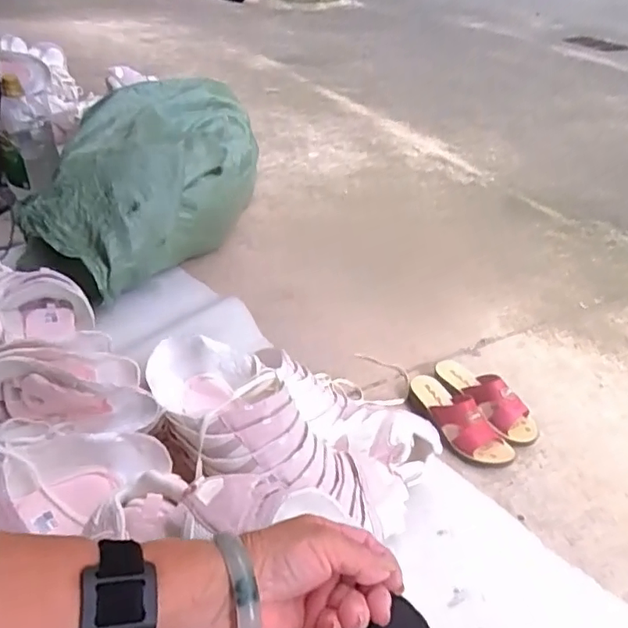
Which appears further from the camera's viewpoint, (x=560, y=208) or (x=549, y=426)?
(x=560, y=208)

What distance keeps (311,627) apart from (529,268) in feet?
4.490

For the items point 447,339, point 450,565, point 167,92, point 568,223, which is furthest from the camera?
point 568,223

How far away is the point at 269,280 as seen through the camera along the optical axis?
140.2cm

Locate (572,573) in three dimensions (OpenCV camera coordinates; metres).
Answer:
(0.383, 0.385, 0.836)

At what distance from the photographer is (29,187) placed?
5.129ft

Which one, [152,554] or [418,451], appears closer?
[152,554]

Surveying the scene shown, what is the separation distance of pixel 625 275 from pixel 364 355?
872 millimetres

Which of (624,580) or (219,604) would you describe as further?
(624,580)

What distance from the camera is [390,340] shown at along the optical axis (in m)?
1.218

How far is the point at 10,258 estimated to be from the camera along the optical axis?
1361 mm

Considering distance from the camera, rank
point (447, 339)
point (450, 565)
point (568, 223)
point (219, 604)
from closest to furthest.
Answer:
point (219, 604) → point (450, 565) → point (447, 339) → point (568, 223)

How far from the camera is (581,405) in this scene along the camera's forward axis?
1.126 m

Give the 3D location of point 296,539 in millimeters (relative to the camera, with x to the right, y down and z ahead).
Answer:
(-10, 132, 330)

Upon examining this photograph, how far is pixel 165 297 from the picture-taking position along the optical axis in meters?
1.314

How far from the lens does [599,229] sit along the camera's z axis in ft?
5.775

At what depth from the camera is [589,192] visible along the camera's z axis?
74.17 inches

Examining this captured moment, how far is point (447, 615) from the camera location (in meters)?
0.771

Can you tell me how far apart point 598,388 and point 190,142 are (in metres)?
1.035

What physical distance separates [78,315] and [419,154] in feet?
4.931

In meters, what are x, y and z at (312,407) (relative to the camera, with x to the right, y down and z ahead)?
(-0.003, 0.144, 0.871)

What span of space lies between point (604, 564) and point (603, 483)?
6.42 inches

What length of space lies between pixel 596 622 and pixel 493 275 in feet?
2.876
